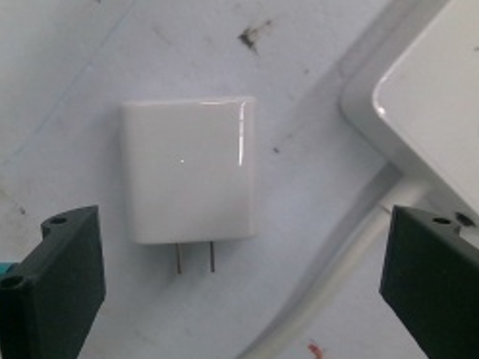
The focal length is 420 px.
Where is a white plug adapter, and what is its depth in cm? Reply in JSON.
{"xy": [188, 138], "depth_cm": 13.7}
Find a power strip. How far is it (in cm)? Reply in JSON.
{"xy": [478, 99], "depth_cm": 13.6}
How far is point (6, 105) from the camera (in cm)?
15.9
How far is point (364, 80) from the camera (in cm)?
14.7
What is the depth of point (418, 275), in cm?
9.9
